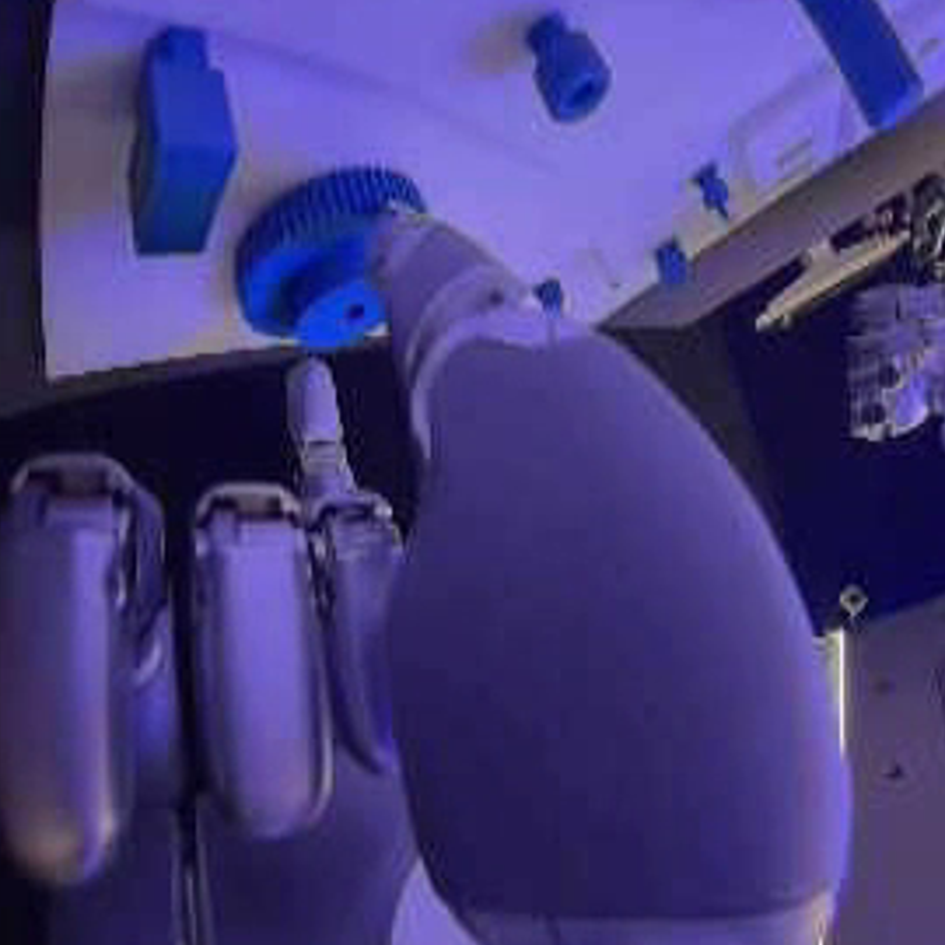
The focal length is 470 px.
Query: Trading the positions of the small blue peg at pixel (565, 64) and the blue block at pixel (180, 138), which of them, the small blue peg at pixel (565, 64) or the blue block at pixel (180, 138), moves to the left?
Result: the small blue peg
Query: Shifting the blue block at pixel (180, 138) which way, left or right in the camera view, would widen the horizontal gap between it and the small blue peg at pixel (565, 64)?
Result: left
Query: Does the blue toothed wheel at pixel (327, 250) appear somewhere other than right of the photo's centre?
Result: yes
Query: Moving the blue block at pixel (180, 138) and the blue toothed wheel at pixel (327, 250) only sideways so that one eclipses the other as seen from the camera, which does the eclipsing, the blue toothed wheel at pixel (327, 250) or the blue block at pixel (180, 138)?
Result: the blue block
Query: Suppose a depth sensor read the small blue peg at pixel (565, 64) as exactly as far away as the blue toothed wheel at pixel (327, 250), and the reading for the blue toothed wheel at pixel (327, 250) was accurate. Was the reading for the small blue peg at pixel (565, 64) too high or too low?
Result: too high
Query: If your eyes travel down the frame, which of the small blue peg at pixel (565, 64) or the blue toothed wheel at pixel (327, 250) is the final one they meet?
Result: the blue toothed wheel
